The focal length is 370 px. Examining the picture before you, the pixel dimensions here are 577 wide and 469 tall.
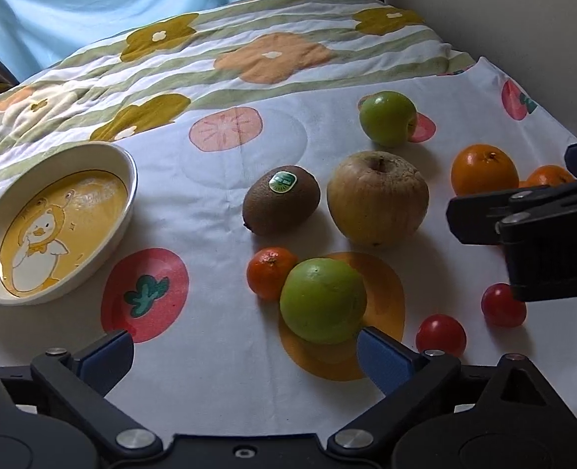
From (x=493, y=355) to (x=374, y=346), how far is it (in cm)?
15.0

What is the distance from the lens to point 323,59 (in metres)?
0.83

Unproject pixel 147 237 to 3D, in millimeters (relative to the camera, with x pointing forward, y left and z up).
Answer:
(304, 122, -2)

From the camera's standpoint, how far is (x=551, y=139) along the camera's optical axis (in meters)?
0.29

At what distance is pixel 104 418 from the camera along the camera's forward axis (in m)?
0.06

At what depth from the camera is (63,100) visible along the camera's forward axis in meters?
0.89

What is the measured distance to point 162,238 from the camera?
0.989 feet

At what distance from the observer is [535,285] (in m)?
0.07

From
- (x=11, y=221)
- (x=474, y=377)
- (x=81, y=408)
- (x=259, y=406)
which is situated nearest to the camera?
(x=81, y=408)

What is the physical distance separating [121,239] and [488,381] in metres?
0.29

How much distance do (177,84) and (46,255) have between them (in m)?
0.64

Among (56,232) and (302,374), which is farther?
(56,232)

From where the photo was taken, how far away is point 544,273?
72 millimetres

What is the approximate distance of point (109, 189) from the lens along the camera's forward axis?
13.28 inches

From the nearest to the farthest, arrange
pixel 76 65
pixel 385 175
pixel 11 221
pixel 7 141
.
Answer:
pixel 385 175 → pixel 11 221 → pixel 7 141 → pixel 76 65

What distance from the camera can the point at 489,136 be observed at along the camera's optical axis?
347 mm

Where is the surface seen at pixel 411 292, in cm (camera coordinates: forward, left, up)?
(25.2, -8.8, -4.0)

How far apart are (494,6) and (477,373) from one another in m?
1.08

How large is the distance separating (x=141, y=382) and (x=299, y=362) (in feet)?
0.36

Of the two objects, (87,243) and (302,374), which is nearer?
(302,374)

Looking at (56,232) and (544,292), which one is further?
(56,232)

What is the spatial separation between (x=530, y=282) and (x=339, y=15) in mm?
1153

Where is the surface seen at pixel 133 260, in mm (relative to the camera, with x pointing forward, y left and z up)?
(289, 129, -21)
